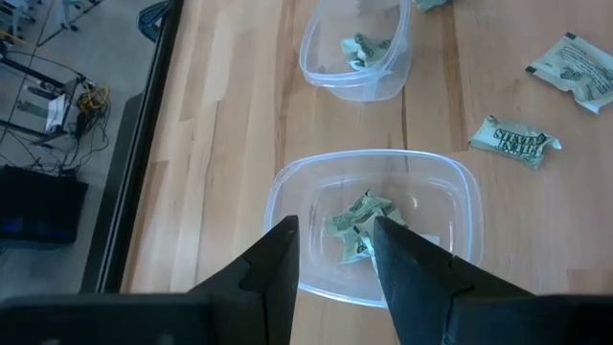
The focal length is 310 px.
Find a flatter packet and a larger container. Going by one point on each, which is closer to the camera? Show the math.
Flatter packet: at (576, 65), depth: about 19.7 cm
Larger container: at (418, 178), depth: about 23.4 cm
Depths: 19.7 < 23.4
Closer: flatter packet
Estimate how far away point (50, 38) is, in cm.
365.6
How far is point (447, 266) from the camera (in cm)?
6.8
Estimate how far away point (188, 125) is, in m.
0.408
